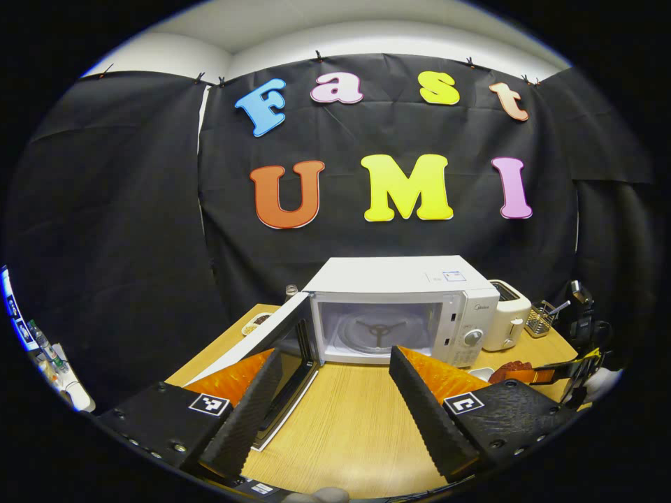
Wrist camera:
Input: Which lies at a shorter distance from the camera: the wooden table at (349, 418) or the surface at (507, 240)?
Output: the wooden table at (349, 418)
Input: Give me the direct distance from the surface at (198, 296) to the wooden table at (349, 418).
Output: roughly 81.4 cm
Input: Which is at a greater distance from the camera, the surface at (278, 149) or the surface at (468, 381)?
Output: the surface at (278, 149)
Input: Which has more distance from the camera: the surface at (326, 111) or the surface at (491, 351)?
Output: the surface at (326, 111)
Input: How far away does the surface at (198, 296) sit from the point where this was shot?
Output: roughly 82.0 cm
